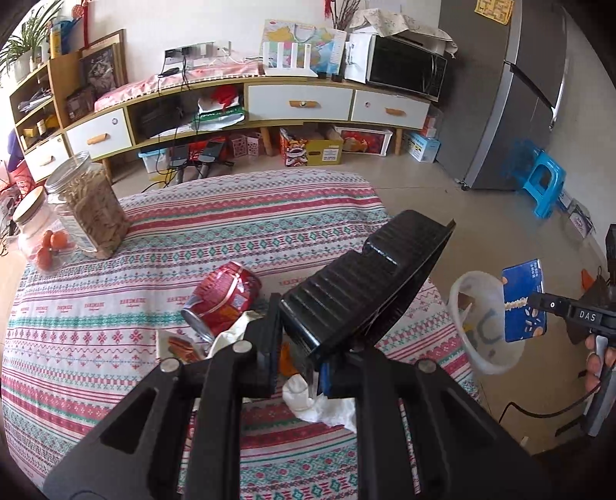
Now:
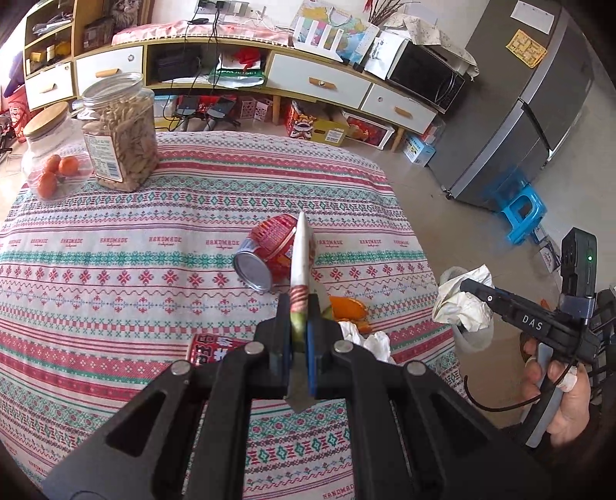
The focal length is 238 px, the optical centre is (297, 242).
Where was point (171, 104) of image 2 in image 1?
[165, 157]
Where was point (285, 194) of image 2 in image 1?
[247, 236]
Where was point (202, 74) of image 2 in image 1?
[186, 122]
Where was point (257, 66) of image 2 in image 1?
[235, 103]
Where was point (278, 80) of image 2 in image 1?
[258, 112]
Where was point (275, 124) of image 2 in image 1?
[270, 156]
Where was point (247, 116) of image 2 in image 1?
[241, 154]
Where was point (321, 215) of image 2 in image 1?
[287, 251]
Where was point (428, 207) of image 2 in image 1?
[444, 204]
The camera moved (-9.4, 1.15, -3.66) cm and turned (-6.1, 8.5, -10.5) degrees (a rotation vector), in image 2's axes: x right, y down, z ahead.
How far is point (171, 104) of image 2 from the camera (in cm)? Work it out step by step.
Same point in image 1: (165, 157)
Lens distortion: too large to triangulate
Depth by eye ≈ 79.9 cm
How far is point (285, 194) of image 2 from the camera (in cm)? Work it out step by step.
Same point in image 1: (247, 236)
Lens distortion: small
Corrected for the turn = (247, 236) rotated by (6.1, -8.5, 10.5) degrees = (213, 197)
Shift in x = 213 - 285 = -72 px
Pixels from centre = 213 - 297 = -84 px
Depth = (focal length × move right - pixels from centre × move ahead) / shift = (238 × (-9.4) - (-84) × (-3.66)) / (-72) = (-2237.2 - 307.44) / (-72) = -2544.64 / (-72) = 35.3 cm
